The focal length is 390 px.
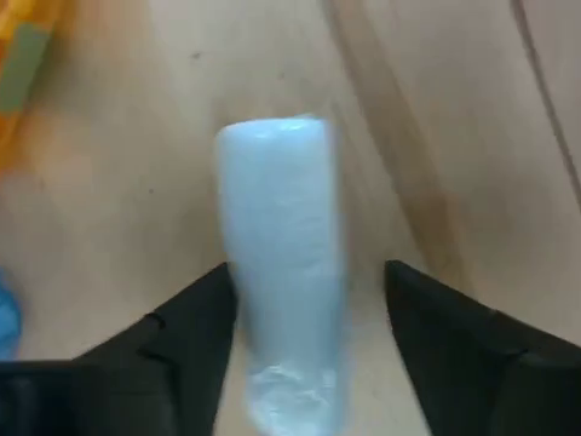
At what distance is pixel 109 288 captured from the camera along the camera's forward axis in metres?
0.11

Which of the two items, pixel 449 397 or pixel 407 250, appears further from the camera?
pixel 407 250

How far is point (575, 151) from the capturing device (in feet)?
0.32

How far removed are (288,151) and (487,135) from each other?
0.05 meters

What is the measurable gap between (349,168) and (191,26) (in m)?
0.05

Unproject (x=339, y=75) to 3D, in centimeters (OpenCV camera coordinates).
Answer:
(1.2, -3.5, 9.7)

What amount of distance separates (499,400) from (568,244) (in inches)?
2.20

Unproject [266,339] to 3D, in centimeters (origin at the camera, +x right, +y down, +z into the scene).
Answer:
(-0.6, 3.0, 9.8)

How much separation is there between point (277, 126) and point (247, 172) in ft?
0.04

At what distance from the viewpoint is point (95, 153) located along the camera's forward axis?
102mm

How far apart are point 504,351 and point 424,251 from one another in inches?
1.61

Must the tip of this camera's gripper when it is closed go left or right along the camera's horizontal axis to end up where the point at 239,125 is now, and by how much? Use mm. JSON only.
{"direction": "left", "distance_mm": 21}

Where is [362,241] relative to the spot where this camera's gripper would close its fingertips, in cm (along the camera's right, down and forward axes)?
(1.0, -1.3, -0.6)

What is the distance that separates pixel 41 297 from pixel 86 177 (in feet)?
0.12

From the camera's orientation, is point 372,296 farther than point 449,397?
Yes

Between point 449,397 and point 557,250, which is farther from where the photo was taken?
point 557,250

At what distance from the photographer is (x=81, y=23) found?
97mm

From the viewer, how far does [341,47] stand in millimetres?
96

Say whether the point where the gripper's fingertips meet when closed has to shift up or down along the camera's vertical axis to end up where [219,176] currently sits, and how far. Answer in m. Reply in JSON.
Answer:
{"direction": "up", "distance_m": 0.029}

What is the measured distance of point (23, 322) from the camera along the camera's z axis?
11.2 centimetres

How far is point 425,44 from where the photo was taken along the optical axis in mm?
95

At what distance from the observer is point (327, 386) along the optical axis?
100mm

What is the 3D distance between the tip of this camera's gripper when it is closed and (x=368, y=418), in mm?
41

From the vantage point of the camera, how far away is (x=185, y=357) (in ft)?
0.20

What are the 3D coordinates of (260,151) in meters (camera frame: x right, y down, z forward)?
(-0.007, -0.015, 0.091)
